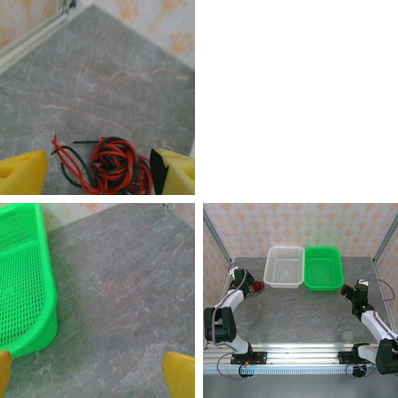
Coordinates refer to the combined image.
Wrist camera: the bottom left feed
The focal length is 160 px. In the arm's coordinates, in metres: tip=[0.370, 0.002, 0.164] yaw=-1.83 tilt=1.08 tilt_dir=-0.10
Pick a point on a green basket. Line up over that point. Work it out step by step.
Green basket: at (4, 288)
Going straight down, the gripper lands at: (117, 386)
Gap right in the picture ≈ -0.233 m
Gap up in the picture ≈ 0.201 m
Picture right, in the arm's axes = (cos(yaw), sin(yaw)) = (cos(-1.83), sin(-1.83)) = (-0.256, -0.967)
Picture up, in the arm's axes = (-sin(yaw), cos(yaw)) = (0.967, -0.256)
Move = gap right × picture right + gap up × picture up = -0.233 × (-0.256, -0.967) + 0.201 × (0.967, -0.256) = (0.254, 0.174) m
New position = tip + move = (0.370, 0.002) + (0.254, 0.174) = (0.624, 0.176) m
Length of the move = √(0.254² + 0.174²) = 0.308 m
Already lined up (within 0.02 m)? 0.308 ≥ 0.02, so no
